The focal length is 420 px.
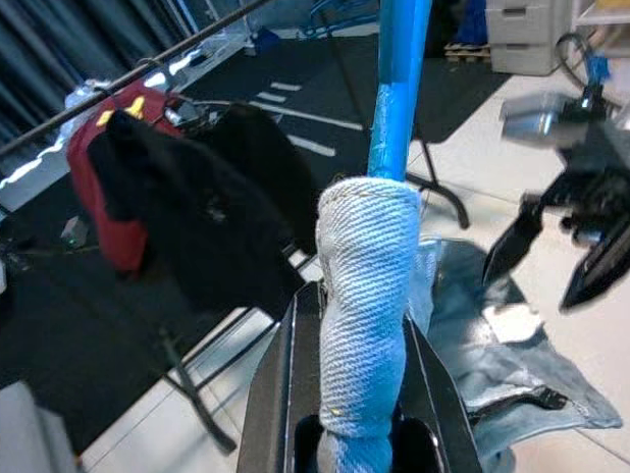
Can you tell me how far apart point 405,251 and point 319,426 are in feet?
0.103

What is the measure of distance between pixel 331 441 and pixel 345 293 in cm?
2.2

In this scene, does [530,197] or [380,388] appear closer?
[380,388]

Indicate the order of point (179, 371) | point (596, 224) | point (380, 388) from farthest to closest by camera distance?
point (179, 371) → point (596, 224) → point (380, 388)

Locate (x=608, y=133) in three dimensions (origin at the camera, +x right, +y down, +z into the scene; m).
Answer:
(0.191, -0.067, 0.269)

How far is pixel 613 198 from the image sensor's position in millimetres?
268

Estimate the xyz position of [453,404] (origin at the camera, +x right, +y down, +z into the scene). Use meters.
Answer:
(0.024, 0.029, 0.072)

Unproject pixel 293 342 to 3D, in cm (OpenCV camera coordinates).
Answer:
(-0.4, 2.0, 7.8)

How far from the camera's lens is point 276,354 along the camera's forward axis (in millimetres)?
79

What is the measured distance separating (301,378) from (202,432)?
1.174 m

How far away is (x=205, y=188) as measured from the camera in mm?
790

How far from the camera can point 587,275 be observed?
0.270m

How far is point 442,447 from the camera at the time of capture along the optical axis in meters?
0.064

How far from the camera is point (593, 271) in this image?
0.267 metres

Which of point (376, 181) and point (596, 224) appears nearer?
point (376, 181)

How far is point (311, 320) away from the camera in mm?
82

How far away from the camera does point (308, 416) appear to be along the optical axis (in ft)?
0.217

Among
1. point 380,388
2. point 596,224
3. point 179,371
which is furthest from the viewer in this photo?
point 179,371

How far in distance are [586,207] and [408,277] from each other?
28.1 centimetres

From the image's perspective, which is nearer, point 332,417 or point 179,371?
point 332,417

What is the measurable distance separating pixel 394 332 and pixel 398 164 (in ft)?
0.096

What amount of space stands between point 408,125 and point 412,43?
0.015 metres

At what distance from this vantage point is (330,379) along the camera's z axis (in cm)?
6.4
